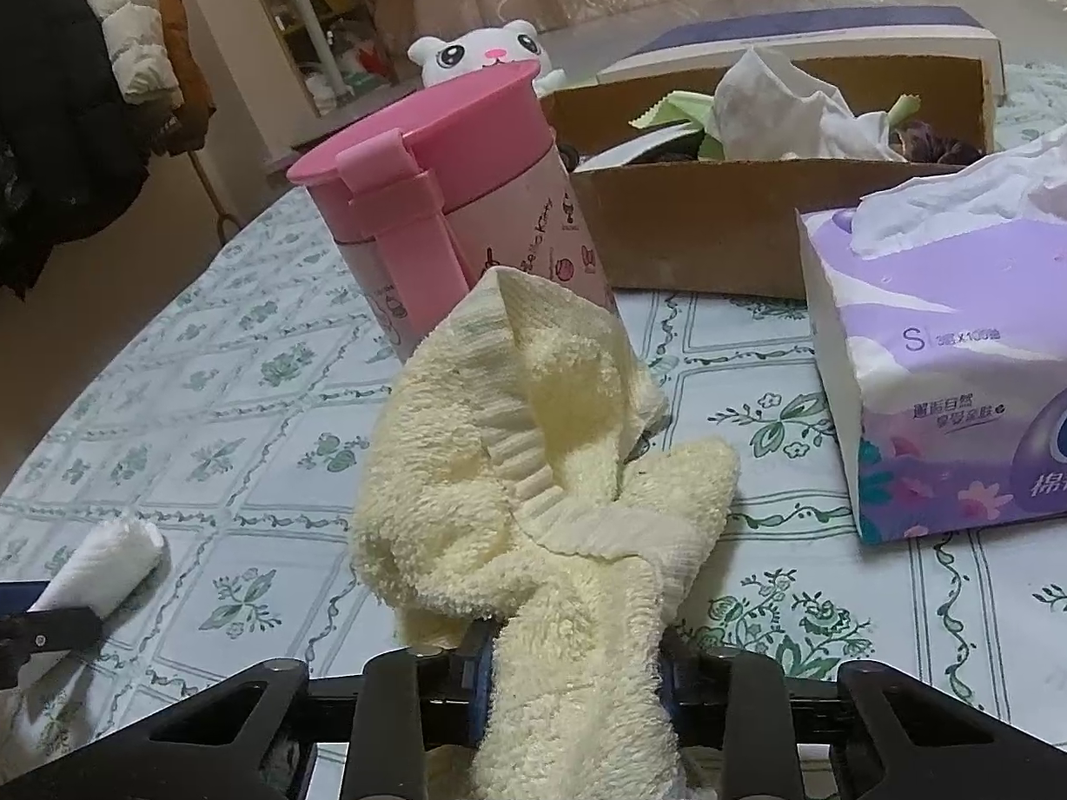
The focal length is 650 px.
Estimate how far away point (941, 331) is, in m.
0.130
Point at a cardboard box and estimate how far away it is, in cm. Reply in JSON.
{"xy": [685, 227], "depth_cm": 26.7}
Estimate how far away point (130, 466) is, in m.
0.368
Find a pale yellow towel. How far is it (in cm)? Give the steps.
Position in the image: (502, 497)
Edges: (356, 510), (699, 567)
Apparent size = √((699 - 356)² + (567 - 510)²) = 348 px
True size ≈ 7.2 cm
Distance = focal length · true size / apparent size = 650 · 7.2 / 348 = 13.4 cm
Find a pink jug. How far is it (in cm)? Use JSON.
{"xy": [449, 183], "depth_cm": 16.9}
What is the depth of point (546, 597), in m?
0.118
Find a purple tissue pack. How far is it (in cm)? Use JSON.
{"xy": [1014, 372], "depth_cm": 12.2}
